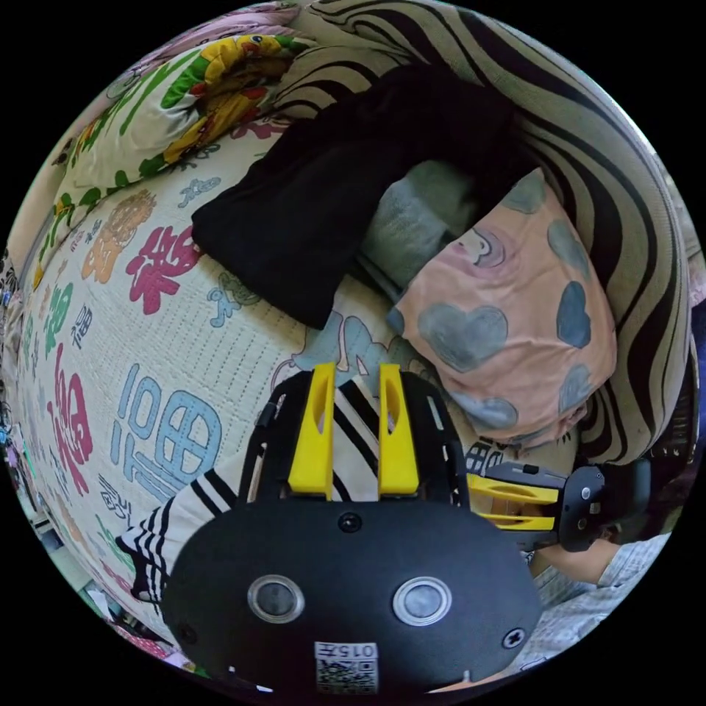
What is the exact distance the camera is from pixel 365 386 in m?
0.213

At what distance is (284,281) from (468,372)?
20.8cm

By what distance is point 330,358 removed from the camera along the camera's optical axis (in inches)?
7.66

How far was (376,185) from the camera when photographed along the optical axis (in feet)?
0.537

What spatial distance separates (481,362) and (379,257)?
0.147 m

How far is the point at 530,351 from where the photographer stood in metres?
0.166

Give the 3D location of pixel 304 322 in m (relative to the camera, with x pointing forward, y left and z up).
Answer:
(0.200, 0.051, 0.038)

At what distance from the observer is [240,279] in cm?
18.5

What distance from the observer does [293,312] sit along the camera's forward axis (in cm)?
19.9

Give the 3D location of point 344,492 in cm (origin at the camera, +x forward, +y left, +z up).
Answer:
(19.0, 1.1, -13.8)

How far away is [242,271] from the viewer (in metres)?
0.182

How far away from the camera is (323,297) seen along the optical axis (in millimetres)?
196

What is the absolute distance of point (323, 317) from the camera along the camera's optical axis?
0.662 feet

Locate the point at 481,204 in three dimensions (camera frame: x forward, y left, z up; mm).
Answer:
(148, -127, 156)
